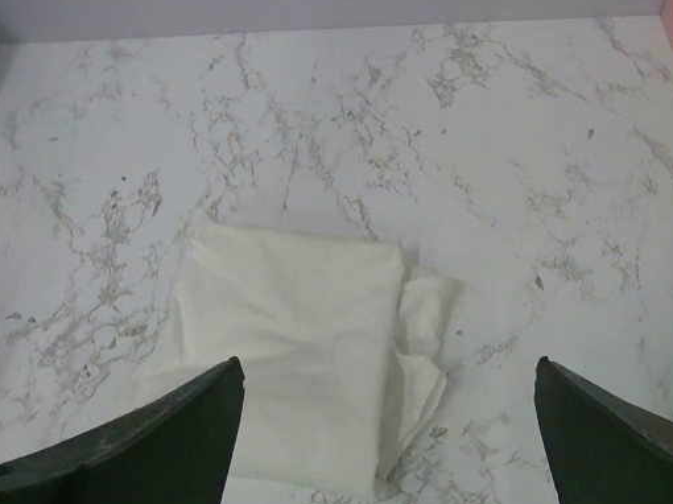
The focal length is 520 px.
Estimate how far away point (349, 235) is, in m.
0.476
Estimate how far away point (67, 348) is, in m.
0.455
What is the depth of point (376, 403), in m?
0.358
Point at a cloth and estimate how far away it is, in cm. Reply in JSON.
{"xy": [333, 330], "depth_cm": 41.3}
